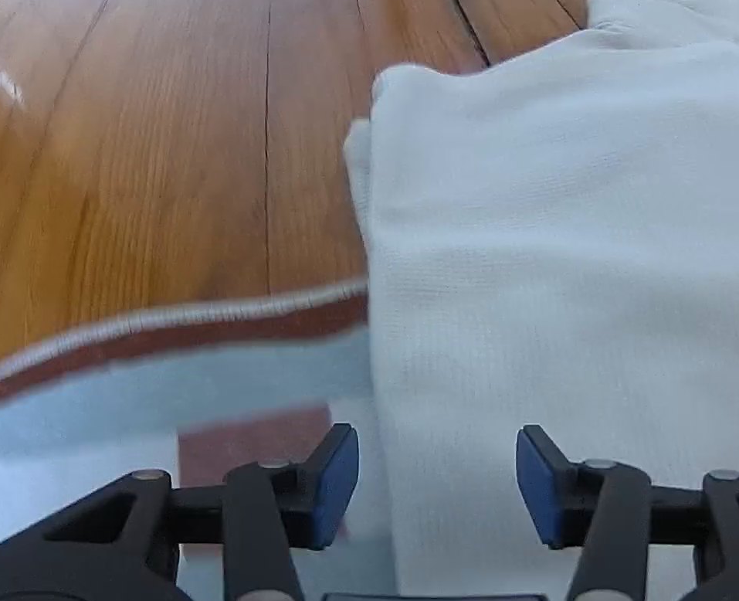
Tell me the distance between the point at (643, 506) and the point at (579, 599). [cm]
3.0 centimeters
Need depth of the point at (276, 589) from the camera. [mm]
67 millimeters
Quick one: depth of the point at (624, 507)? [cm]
8.5 centimeters
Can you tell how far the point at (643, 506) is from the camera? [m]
0.084 meters
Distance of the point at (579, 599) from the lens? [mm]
62 millimeters
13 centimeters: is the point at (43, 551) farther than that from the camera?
no
